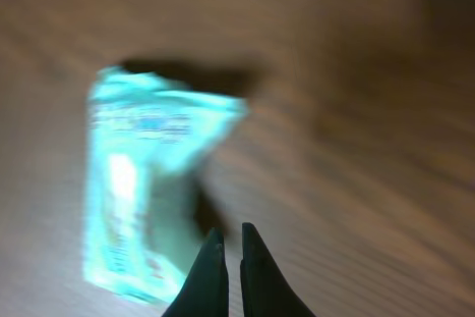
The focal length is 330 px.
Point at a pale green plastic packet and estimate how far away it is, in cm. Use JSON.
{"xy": [161, 122], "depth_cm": 17.5}
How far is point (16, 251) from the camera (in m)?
0.201
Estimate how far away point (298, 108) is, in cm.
17.5
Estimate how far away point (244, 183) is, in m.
0.181
